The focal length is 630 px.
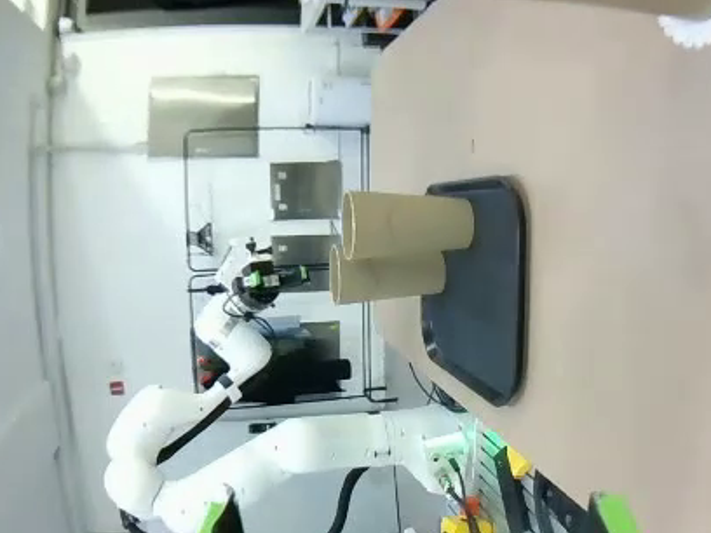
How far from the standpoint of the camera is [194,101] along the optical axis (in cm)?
442.0

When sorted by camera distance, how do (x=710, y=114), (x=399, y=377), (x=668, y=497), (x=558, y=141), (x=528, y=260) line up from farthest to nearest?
1. (x=399, y=377)
2. (x=528, y=260)
3. (x=558, y=141)
4. (x=668, y=497)
5. (x=710, y=114)

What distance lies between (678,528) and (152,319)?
14.475 feet

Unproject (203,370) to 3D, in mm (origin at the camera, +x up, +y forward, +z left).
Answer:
(-728, 4430, 1105)

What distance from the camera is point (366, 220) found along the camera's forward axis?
2.456ft

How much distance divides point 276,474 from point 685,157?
95.7 centimetres

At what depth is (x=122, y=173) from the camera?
4.385 m

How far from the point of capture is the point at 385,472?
4.789 metres

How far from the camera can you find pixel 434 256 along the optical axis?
89.7cm

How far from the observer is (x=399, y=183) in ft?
3.726

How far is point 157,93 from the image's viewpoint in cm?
438.7

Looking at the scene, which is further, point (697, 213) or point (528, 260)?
point (528, 260)

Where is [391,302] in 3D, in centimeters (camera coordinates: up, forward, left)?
(-6.9, 123.0, -6.9)

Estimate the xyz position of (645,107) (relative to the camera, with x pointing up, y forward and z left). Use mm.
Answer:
(126, 437, -217)

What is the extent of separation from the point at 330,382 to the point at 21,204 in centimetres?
251.1

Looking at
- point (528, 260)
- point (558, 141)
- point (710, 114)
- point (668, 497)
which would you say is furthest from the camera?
point (528, 260)

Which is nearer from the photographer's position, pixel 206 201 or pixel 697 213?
pixel 697 213

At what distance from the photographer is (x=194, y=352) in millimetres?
4495

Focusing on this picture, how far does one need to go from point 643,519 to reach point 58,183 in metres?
4.654

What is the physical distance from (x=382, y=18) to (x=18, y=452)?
3404mm

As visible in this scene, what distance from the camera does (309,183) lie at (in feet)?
14.957

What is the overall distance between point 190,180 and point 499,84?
13.159 feet

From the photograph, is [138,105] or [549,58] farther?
[138,105]
